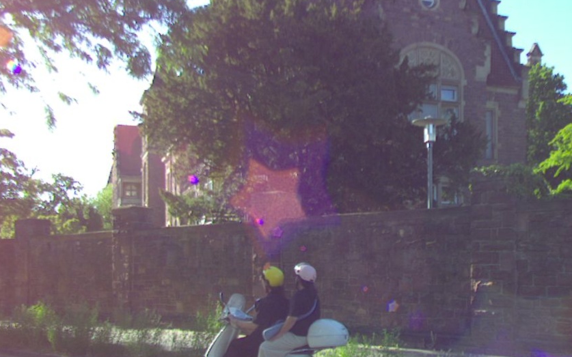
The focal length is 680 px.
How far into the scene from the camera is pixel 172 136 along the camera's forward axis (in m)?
19.3

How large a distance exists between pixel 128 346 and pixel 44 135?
11.2m

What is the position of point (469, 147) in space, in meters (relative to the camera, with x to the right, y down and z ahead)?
(5.29, -0.87, 19.47)

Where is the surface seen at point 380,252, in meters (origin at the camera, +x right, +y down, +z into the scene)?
(1.66, 1.25, 11.65)

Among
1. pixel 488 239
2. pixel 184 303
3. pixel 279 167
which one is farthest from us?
pixel 279 167

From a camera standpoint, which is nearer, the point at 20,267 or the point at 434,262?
the point at 434,262

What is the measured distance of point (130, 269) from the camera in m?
16.3

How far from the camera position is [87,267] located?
17.6m

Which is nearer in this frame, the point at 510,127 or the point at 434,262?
the point at 434,262

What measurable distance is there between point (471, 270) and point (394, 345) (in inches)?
180

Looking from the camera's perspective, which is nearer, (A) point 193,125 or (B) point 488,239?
(B) point 488,239

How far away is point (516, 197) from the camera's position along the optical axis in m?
10.1

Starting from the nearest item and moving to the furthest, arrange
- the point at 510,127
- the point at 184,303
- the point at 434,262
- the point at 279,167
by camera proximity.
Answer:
the point at 434,262 < the point at 184,303 < the point at 279,167 < the point at 510,127

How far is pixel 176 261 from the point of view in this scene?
50.3ft

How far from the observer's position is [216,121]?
69.8 feet

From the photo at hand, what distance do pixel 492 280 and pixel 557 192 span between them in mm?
1712

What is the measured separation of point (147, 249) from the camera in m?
16.0

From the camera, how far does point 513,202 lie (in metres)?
10.1

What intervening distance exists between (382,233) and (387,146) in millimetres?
6737

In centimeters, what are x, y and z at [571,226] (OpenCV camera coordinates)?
(409, 67, 952)

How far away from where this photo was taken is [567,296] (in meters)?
9.50

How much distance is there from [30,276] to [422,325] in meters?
12.8

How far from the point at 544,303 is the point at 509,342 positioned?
765mm
